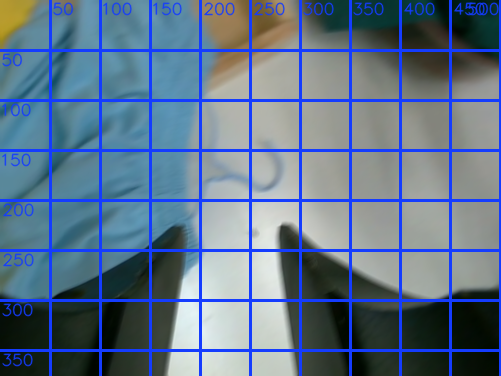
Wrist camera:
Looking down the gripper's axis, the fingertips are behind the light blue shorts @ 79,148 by fifteen centimetres.
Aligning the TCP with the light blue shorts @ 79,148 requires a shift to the left.
